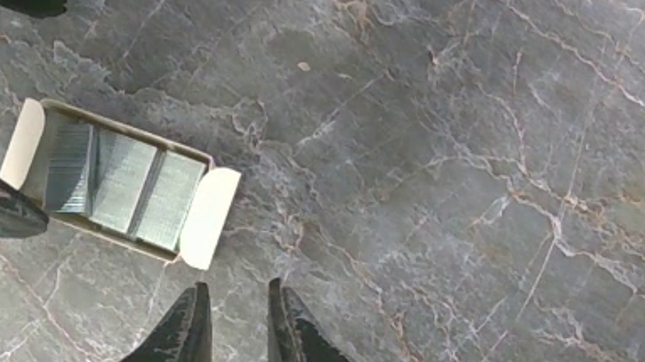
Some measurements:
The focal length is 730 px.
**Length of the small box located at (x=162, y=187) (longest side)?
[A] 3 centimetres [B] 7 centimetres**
B

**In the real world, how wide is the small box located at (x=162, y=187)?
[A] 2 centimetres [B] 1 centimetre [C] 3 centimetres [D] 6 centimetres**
C

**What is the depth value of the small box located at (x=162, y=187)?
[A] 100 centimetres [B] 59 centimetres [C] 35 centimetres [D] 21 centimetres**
D

